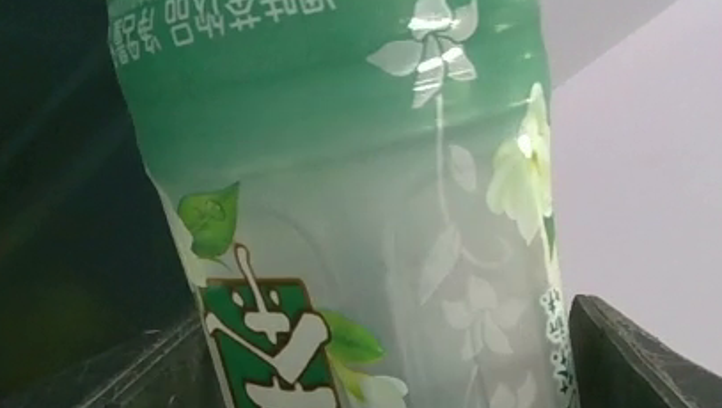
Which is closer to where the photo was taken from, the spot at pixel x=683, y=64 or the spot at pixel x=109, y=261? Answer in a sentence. It looks like the spot at pixel x=109, y=261 is nearer.
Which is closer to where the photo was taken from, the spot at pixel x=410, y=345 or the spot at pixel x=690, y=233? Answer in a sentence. It looks like the spot at pixel x=410, y=345 is nearer.
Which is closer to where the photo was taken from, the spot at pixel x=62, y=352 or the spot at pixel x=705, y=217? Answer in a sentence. It looks like the spot at pixel x=62, y=352 is nearer.
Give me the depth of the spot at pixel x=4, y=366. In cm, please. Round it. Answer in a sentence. It's roughly 40 centimeters from the lens.
